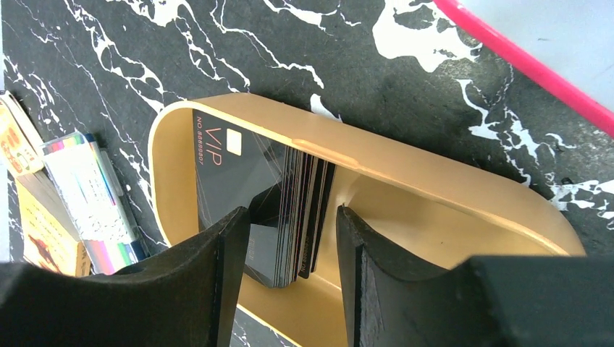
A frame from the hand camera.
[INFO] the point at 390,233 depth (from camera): 14.7 centimetres
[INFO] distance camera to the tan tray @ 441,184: 9.6 centimetres
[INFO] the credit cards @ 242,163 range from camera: 13.7 centimetres
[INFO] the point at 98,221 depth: 29.3 centimetres
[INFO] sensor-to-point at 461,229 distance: 12.9 centimetres
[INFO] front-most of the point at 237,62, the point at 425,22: The point at 425,22
